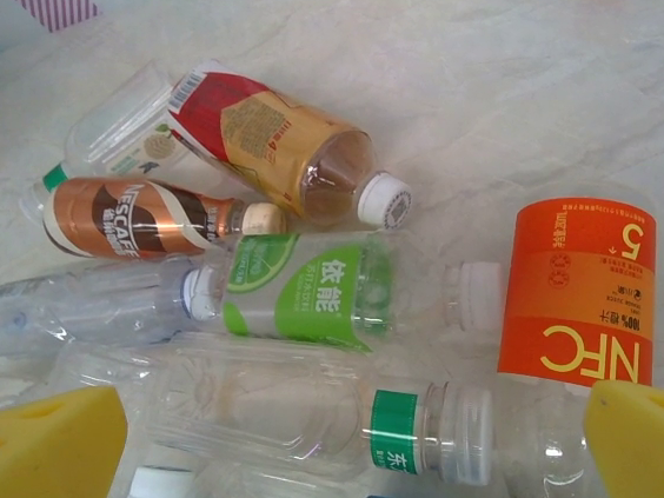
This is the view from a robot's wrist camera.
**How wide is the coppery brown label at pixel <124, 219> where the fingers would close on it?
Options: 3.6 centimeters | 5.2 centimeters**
5.2 centimeters

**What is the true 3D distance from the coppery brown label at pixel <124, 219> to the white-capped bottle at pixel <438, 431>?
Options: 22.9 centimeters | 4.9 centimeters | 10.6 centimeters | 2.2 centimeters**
22.9 centimeters

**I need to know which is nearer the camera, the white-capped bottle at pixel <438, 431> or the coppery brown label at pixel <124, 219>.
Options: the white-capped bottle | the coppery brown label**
the white-capped bottle

